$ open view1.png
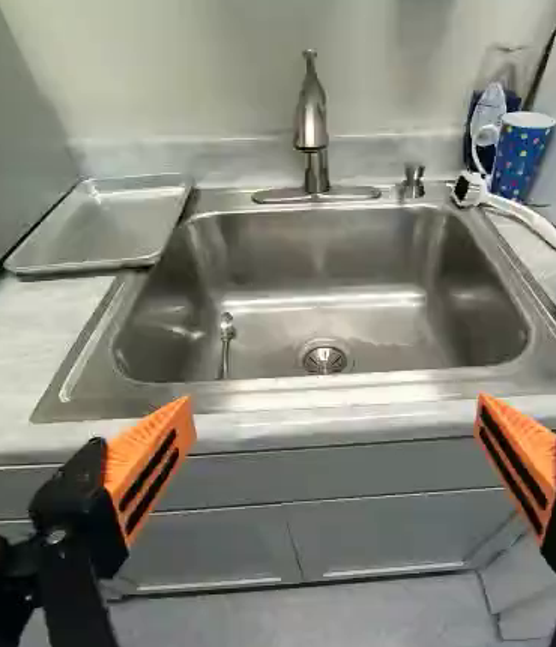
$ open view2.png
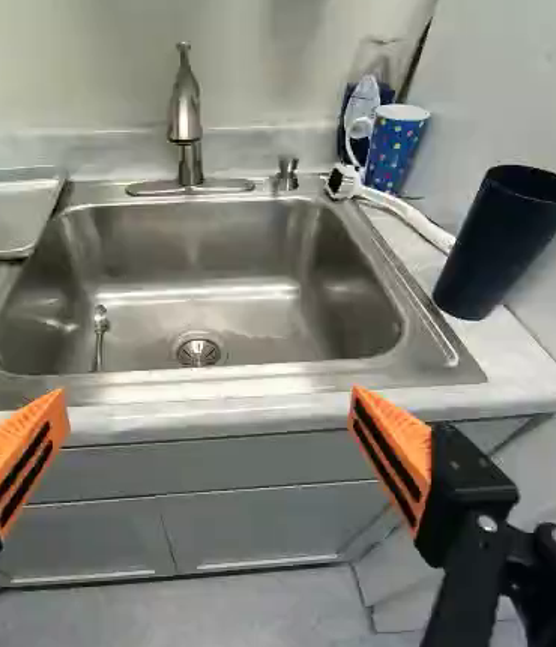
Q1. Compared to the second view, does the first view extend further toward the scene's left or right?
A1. Left.

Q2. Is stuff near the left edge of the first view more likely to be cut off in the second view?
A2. Yes.

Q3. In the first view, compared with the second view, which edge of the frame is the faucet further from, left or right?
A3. Left.

